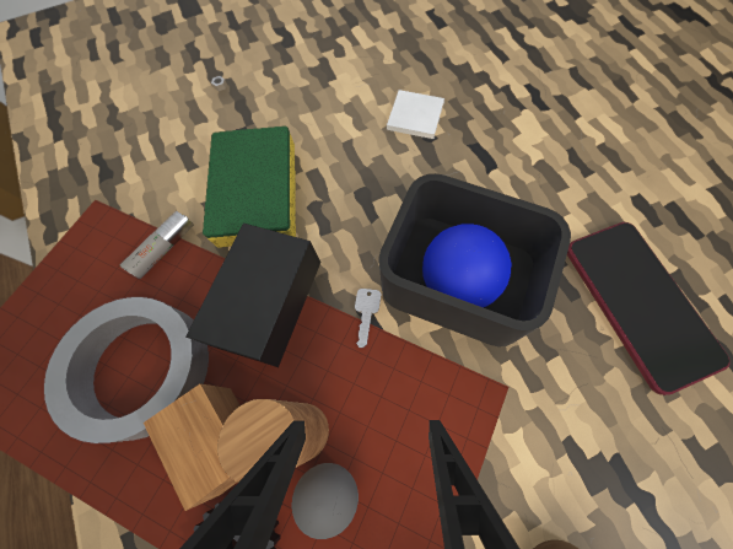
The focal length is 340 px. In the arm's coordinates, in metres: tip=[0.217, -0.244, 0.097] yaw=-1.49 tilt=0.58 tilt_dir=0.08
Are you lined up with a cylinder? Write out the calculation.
Cylinder: at (263, 430)
Where the gripper would land: (382, 421)
Gap right in the image ≈ -0.058 m
Gap up in the image ≈ -0.002 m
Image right, in the arm's axes = (cos(yaw), sin(yaw)) = (cos(-1.49), sin(-1.49)) = (0.081, -0.997)
Image up, in the arm's axes = (-sin(yaw), cos(yaw)) = (0.997, 0.081)
Move = gap right * image right + gap up * image up = -0.058 * (0.081, -0.997) + (-0.002) * (0.997, 0.081) = (-0.007, 0.058) m
Target = tip + move = (0.217, -0.244) + (-0.007, 0.058) = (0.210, -0.186) m
Length of the move = sqrt((-0.007)^2 + 0.058^2) = 0.058 m
Lined up (within 0.02 m)? 0.058 >= 0.02, so no
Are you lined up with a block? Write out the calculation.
Block: at (193, 442)
Where the gripper would land: (382, 421)
Gap right in the image ≈ -0.117 m
Gap up in the image ≈ -0.012 m
Image right, in the arm's axes = (cos(yaw), sin(yaw)) = (cos(-1.49), sin(-1.49)) = (0.081, -0.997)
Image up, in the arm's axes = (-sin(yaw), cos(yaw)) = (0.997, 0.081)
Move = gap right * image right + gap up * image up = -0.117 * (0.081, -0.997) + (-0.012) * (0.997, 0.081) = (-0.021, 0.116) m
Target = tip + move = (0.217, -0.244) + (-0.021, 0.116) = (0.196, -0.128) m
Length of the move = sqrt((-0.021)^2 + 0.116^2) = 0.118 m
Lined up (within 0.02 m)? 0.118 >= 0.02, so no
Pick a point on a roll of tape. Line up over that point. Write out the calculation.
Roll of tape: at (86, 353)
Where the gripper would land: (382, 421)
Gap right in the image ≈ -0.230 m
Gap up in the image ≈ 0.051 m
Image right, in the arm's axes = (cos(yaw), sin(yaw)) = (cos(-1.49), sin(-1.49)) = (0.081, -0.997)
Image up, in the arm's axes = (-sin(yaw), cos(yaw)) = (0.997, 0.081)
Move = gap right * image right + gap up * image up = -0.230 * (0.081, -0.997) + 0.051 * (0.997, 0.081) = (0.032, 0.233) m
Target = tip + move = (0.217, -0.244) + (0.032, 0.233) = (0.249, -0.011) m
Length of the move = sqrt(0.032^2 + 0.233^2) = 0.235 m
Lined up already (within 0.02 m)? 0.235 >= 0.02, so no
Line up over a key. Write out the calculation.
Key: at (367, 311)
Where the gripper would land: (382, 421)
Gap right in the image ≈ -0.012 m
Gap up in the image ≈ 0.086 m
Image right, in the arm's axes = (cos(yaw), sin(yaw)) = (cos(-1.49), sin(-1.49)) = (0.081, -0.997)
Image up, in the arm's axes = (-sin(yaw), cos(yaw)) = (0.997, 0.081)
Move = gap right * image right + gap up * image up = -0.012 * (0.081, -0.997) + 0.086 * (0.997, 0.081) = (0.085, 0.019) m
Target = tip + move = (0.217, -0.244) + (0.085, 0.019) = (0.302, -0.225) m
Length of the move = sqrt(0.085^2 + 0.019^2) = 0.087 m
Lined up already (within 0.02 m)? 0.087 >= 0.02, so no
